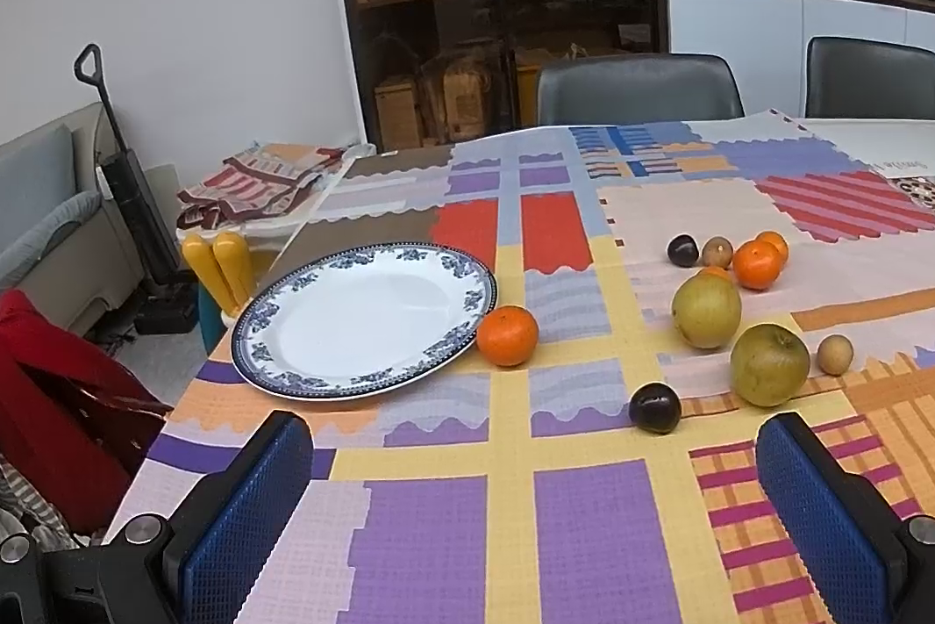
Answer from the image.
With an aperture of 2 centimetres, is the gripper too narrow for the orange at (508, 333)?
Yes

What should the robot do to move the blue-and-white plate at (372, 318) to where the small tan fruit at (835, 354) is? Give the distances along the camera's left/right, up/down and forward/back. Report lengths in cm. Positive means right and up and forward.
[+32.1, -1.5, -11.1]

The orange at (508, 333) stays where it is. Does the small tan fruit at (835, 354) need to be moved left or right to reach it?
left

